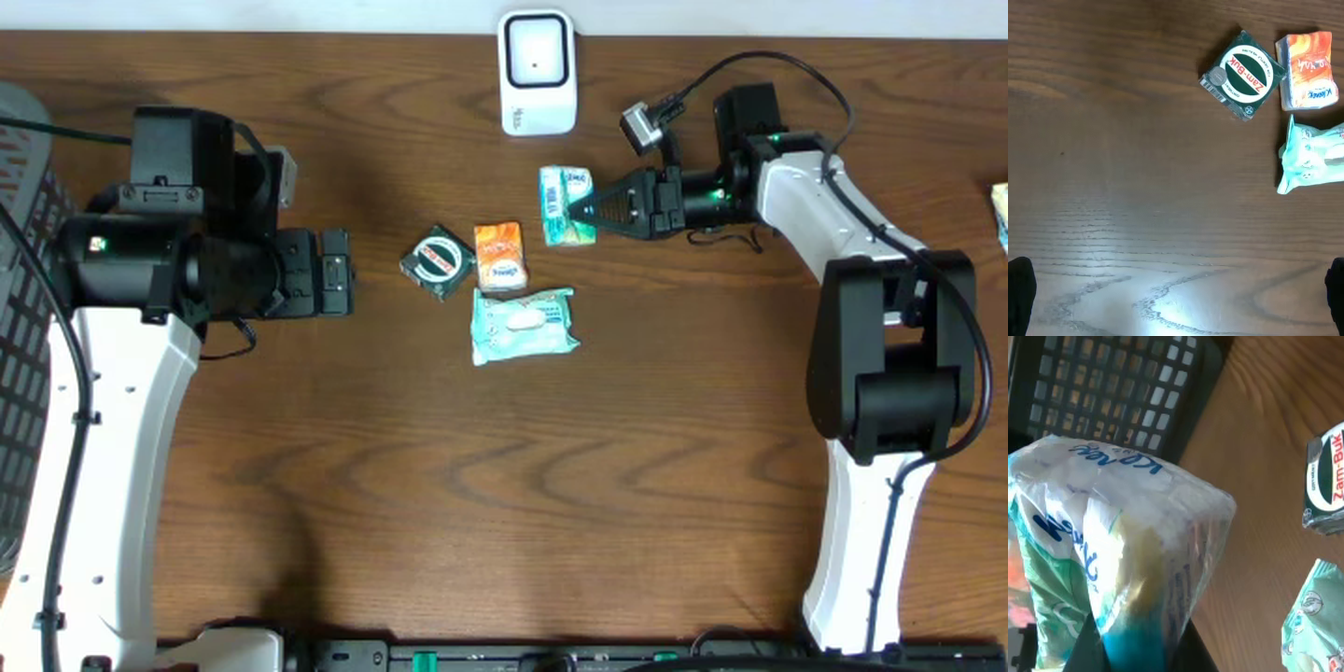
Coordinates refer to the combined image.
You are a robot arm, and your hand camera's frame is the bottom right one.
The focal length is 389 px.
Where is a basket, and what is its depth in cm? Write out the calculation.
Position in the image: (1105, 368)
Edge pixels: (1012, 350), (1201, 382)
Size in the image = √((1201 − 1012)² + (382 − 350)²) = 192 px
True size ≈ 26.1 cm
Distance from the camera = focal length × true size / size in the image = 389 × 26.1 / 192 = 52.9 cm
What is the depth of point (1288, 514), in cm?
31.0
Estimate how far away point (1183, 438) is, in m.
0.60
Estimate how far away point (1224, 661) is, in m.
0.34
